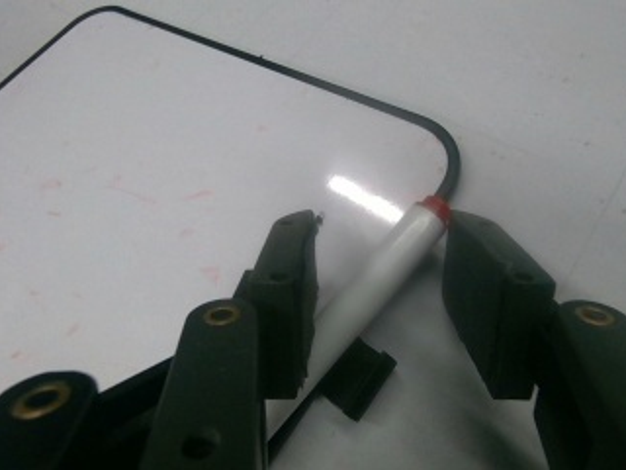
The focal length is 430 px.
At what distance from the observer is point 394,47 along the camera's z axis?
15.3cm

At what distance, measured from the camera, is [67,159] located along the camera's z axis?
0.17 metres

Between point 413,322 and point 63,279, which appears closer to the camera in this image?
point 413,322

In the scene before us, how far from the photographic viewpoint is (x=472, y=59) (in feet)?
0.46

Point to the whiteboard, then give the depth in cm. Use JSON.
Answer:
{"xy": [159, 138], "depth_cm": 16.0}

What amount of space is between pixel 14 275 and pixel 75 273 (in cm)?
2.4

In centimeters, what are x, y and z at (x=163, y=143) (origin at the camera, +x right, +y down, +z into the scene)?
(-5.3, -3.3, 15.8)

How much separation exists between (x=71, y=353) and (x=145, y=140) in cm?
7.7

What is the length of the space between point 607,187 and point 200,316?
107mm

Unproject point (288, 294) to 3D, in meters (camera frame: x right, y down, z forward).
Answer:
(-0.004, 0.010, 0.072)

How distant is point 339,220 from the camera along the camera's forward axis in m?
0.12

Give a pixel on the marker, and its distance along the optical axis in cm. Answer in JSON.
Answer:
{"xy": [378, 284], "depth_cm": 10.5}

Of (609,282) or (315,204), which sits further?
(315,204)

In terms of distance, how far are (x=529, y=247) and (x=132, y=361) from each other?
0.11 meters

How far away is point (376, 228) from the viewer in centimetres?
11.8

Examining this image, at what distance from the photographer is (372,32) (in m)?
0.16

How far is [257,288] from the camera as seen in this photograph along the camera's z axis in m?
0.07

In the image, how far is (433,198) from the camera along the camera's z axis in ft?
0.37
